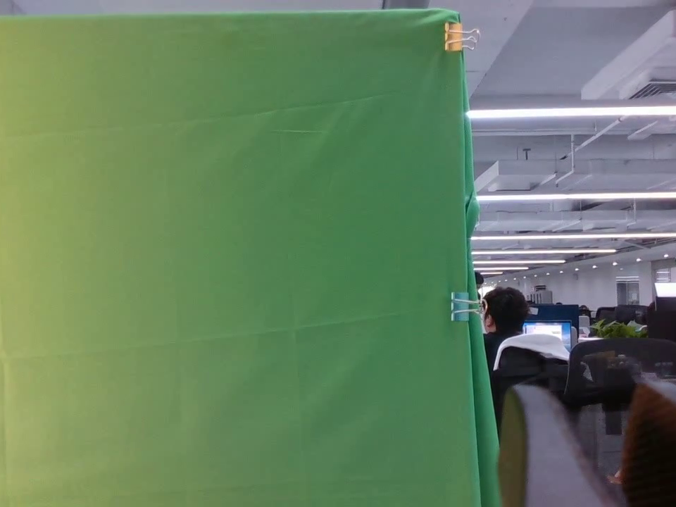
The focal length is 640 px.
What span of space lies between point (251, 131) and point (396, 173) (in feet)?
0.521

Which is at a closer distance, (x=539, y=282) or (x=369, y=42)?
(x=369, y=42)

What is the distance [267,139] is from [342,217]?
0.371 ft

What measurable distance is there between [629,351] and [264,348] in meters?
1.235

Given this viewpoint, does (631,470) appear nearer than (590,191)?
Yes

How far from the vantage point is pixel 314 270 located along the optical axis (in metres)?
0.676

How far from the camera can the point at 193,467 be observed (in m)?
0.675

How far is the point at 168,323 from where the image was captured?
678mm

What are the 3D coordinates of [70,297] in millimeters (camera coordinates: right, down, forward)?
(-280, 46, 680)

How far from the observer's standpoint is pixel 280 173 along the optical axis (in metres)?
0.677

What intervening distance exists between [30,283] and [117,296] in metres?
0.091

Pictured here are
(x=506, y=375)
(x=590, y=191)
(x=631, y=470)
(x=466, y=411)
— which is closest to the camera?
(x=631, y=470)

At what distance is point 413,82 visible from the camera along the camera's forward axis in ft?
2.213

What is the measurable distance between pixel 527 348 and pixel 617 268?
164.25 inches

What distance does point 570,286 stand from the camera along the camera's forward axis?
5.475 meters

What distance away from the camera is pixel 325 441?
67.4 cm

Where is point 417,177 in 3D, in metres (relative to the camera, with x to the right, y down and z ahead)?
(0.084, -0.080, 0.673)

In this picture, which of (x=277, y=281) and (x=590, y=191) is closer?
(x=277, y=281)

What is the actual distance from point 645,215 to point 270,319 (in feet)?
17.811

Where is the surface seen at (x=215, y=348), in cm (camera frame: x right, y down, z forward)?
(-13.0, 10.1, 67.7)

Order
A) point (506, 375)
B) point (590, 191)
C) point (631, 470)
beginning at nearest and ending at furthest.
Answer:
point (631, 470) < point (506, 375) < point (590, 191)

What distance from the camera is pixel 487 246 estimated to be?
5.518 meters

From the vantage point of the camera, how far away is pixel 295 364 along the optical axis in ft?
2.216
